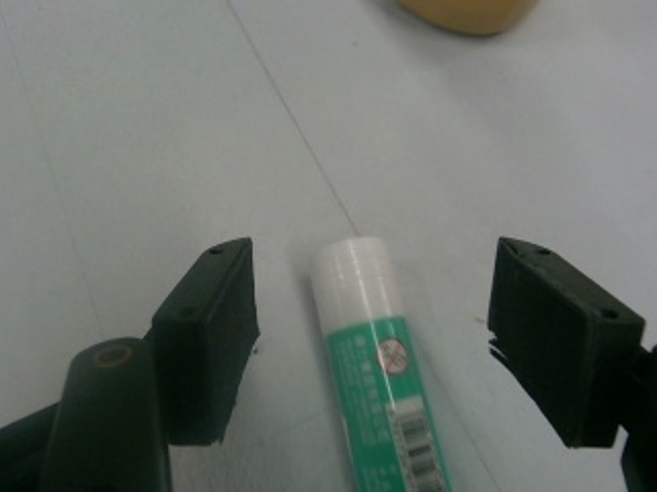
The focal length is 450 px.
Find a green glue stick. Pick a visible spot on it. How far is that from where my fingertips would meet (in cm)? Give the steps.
Where the fingertips would meet: pixel (368, 279), depth: about 11.2 cm
Green glue stick: pixel (397, 456), depth: about 11.0 cm
Forward = object depth - fingertip depth = 11.0 - 11.2 = -0.2 cm
Right of the fingertips: about 0.7 cm
Down from the fingertips: about 4.4 cm
Total distance = sqrt(forward^2 + right^2 + down^2) = sqrt((-0.2)^2 + 0.7^2 + 4.4^2) = 4.5 cm
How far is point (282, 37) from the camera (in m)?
0.187
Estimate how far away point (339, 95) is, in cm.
17.7
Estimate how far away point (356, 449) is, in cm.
11.6
